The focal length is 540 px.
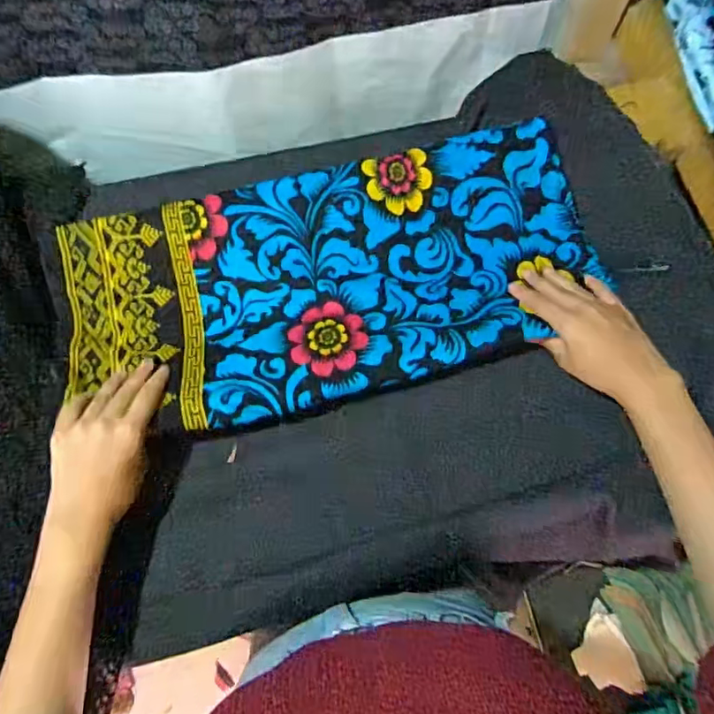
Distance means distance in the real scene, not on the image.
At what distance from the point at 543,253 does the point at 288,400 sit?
0.308 m

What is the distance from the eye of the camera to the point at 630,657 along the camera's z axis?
651mm

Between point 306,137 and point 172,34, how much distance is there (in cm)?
24.8

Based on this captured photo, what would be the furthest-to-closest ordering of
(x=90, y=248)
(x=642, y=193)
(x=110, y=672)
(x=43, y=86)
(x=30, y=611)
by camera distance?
(x=43, y=86)
(x=642, y=193)
(x=90, y=248)
(x=110, y=672)
(x=30, y=611)

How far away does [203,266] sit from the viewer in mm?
547

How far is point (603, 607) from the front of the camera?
0.682 m

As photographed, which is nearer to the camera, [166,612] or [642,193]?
[166,612]

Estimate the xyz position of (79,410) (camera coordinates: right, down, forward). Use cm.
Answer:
(-22.9, 4.4, 44.3)

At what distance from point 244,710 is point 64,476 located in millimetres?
220

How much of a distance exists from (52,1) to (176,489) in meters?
0.542

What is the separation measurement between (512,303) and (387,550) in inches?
10.95

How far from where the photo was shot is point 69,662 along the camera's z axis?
38.5cm

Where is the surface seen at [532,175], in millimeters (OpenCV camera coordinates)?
(186, -193, 585)

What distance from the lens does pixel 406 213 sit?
0.567 metres

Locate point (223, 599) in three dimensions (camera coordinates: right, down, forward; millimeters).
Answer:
(-123, 223, 490)

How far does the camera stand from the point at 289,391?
47.9 centimetres

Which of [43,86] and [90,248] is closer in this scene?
[90,248]

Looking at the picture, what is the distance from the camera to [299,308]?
53.9cm

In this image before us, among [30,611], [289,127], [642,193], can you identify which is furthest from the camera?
[289,127]

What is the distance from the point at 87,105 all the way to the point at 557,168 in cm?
60.1

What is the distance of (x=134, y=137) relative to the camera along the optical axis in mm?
780

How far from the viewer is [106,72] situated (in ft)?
2.262

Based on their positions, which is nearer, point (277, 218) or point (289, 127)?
point (277, 218)
